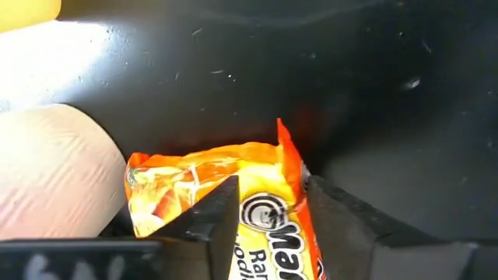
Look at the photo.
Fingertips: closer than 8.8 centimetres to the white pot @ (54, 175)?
No
